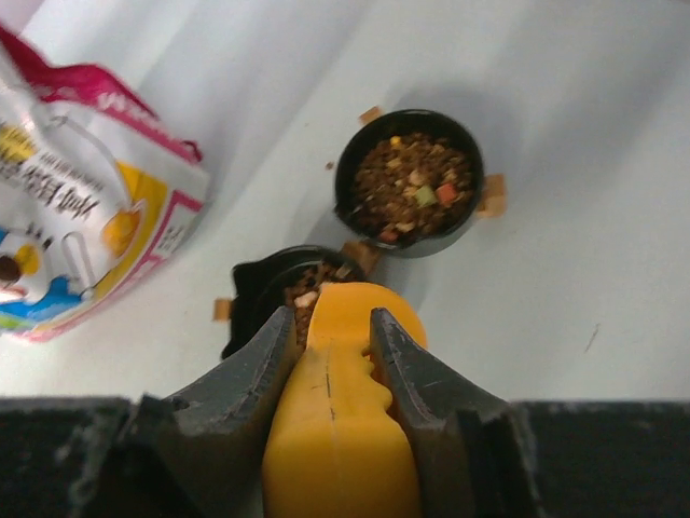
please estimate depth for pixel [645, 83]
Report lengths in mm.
That's 413 mm.
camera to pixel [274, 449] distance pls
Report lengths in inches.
That's 2.9 in.
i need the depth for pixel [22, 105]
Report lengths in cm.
I'd estimate 29.7 cm.
